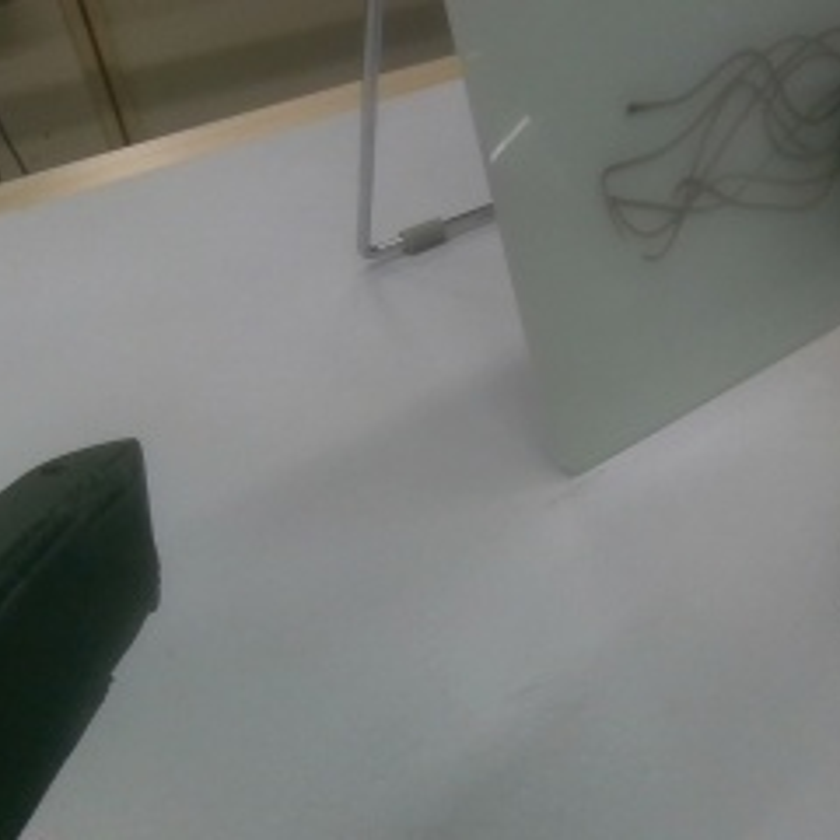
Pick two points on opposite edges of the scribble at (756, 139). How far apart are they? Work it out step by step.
Physical size ≈ 4.8 cm
Edge pixels: (731, 58), (779, 208)
Apparent size = √((779 - 731)² + (208 - 58)²) = 157 px
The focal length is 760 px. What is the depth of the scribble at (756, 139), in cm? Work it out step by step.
Depth = focal length × physical size / apparent size = 760 × 4.8 / 157 = 23.2 cm
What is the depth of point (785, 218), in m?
0.235
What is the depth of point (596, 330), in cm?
20.8
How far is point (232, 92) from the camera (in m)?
1.423
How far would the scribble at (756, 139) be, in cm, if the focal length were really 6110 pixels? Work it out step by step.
Depth = focal length × physical size / apparent size = 6110 × 4.8 / 157 = 186.8 cm
